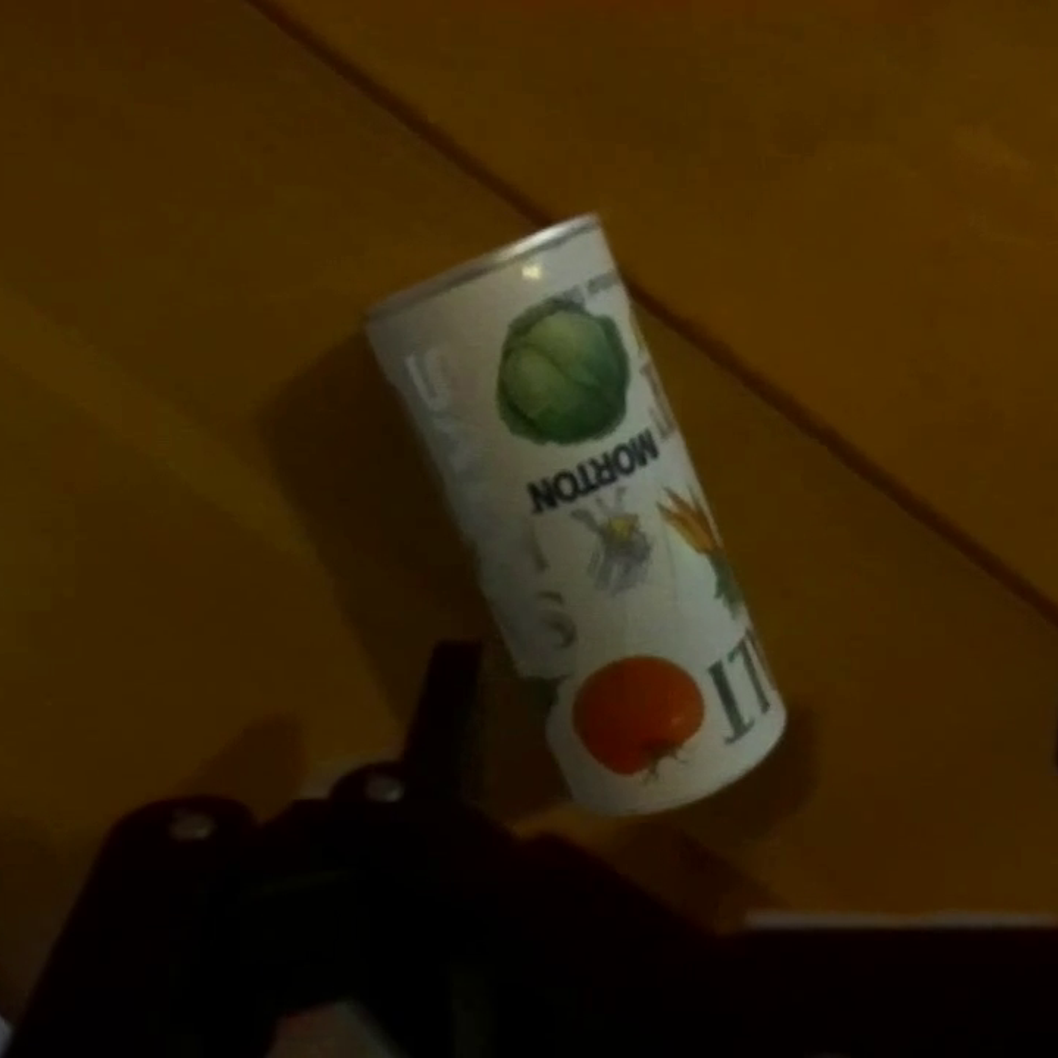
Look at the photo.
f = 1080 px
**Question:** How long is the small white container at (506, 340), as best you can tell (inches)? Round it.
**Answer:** 3

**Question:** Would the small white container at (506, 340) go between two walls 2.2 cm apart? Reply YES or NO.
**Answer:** NO.

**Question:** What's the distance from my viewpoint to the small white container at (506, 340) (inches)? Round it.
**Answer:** 6

